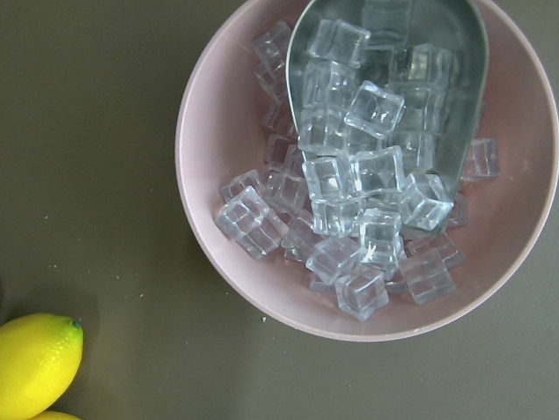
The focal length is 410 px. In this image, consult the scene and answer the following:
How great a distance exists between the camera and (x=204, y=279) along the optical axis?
1.057 ft

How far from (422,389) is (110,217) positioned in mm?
280

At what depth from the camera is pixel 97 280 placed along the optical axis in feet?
1.071

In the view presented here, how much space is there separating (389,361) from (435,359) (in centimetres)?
3.5

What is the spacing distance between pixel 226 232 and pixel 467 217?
0.157m

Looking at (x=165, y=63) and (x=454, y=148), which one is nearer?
(x=454, y=148)

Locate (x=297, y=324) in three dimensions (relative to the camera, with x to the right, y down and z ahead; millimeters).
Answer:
(10, 62, 221)

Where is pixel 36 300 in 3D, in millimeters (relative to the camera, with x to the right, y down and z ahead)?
(-197, 73, 330)

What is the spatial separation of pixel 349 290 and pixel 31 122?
10.95 inches

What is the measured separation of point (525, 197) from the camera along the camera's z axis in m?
0.225

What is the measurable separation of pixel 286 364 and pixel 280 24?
0.246 metres

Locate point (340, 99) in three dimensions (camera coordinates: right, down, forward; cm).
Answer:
(3.3, -6.0, 22.2)

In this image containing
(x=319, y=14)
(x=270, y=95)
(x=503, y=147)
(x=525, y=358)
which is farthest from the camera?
(x=525, y=358)

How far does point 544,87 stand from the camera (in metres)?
0.208

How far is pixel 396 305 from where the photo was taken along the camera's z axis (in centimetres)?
24.3

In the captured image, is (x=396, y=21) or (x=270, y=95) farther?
(x=270, y=95)

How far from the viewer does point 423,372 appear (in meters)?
0.316

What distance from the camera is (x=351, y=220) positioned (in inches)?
8.96

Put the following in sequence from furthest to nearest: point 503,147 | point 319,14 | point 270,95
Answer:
point 270,95
point 503,147
point 319,14

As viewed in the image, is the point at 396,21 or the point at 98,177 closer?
the point at 396,21

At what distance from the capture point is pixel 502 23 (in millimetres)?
206

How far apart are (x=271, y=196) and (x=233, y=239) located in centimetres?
3.6

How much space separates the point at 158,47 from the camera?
0.315 meters
